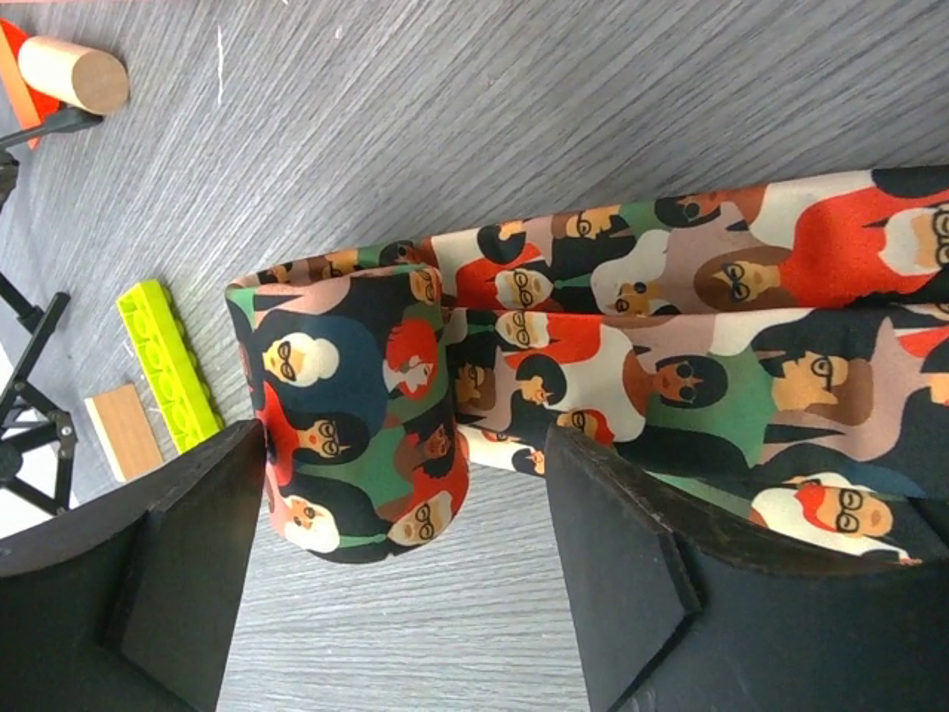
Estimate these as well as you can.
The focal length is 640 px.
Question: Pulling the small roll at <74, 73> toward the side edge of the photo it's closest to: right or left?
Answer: left

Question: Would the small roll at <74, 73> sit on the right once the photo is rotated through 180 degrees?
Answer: yes

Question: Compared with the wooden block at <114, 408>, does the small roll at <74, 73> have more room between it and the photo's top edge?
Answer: no

